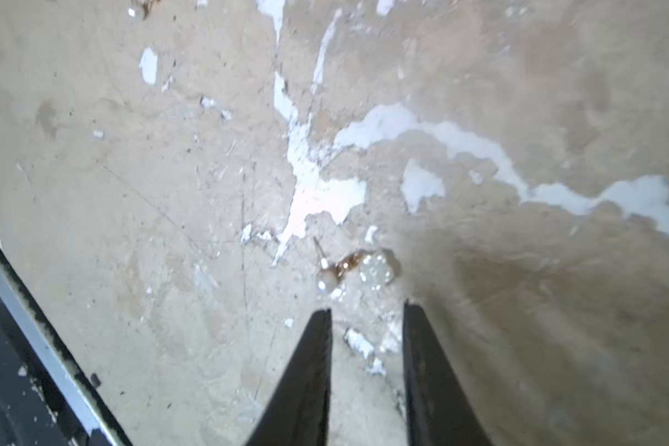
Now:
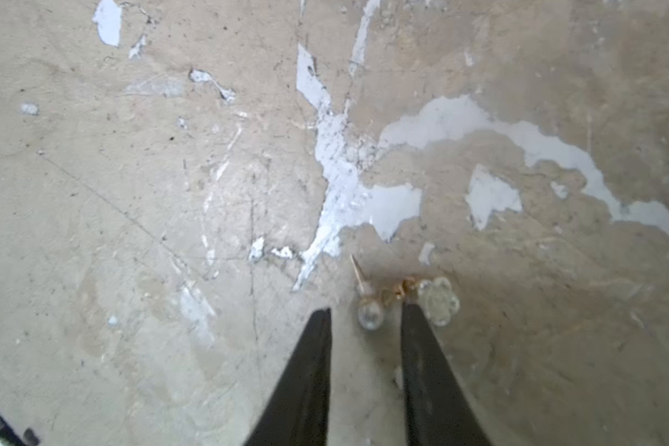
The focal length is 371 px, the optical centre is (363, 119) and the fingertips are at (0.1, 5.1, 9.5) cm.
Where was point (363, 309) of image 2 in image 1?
[322, 280]
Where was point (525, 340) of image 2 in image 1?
[450, 307]
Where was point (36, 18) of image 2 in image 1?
[104, 69]
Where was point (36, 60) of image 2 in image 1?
[103, 99]
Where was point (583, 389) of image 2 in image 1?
[501, 352]
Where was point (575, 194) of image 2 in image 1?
[489, 180]
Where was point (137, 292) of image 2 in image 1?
[165, 269]
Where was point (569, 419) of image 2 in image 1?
[490, 378]
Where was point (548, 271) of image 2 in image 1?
[468, 247]
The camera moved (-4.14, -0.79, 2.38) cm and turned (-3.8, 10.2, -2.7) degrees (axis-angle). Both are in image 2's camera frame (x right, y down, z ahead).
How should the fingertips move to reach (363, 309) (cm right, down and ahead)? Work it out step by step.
Match in image 1: (322, 280)
Lens distortion: small
Without the rotation = (322, 280) rotated by (3.8, -10.2, 2.7) degrees = (248, 253)
Disparity in x = 248 - 363 = -115 px
Pixels from centre = 248 - 363 = -115 px
Depth = (focal length * move right - pixels from centre * move ahead) / disparity = (371 * (-4.14) - (-115) * 2.38) / (-115) = (-1535.94 - (-273.7)) / (-115) = -1262.24 / (-115) = 11.0 cm
Right of the camera ~ 0.0 cm
Down from the camera ~ 5.2 cm
Offset = (right, down, depth) - fingertips = (0.0, 5.2, 11.0) - (0.1, 5.1, 9.5) = (-0.1, 0.1, 1.5) cm
Between the fingers? maybe
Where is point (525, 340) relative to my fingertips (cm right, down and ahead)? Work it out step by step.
Match in image 1: (450, 307)
Lens distortion: small
Without the rotation = (450, 307) rotated by (3.8, -10.2, 2.7) degrees = (373, 275)
Disparity in x = 373 - 525 = -152 px
Pixels from centre = 373 - 363 = 10 px
Depth = (focal length * move right - pixels from centre * move ahead) / disparity = (371 * (-4.14) - 10 * 2.38) / (-152) = (-1535.94 - 23.8) / (-152) = -1559.74 / (-152) = 10.3 cm
Right of the camera ~ 4.5 cm
Down from the camera ~ 5.7 cm
Offset = (right, down, depth) - fingertips = (4.5, 5.7, 10.3) - (0.1, 5.1, 9.5) = (4.4, 0.6, 0.8) cm
Between the fingers? maybe
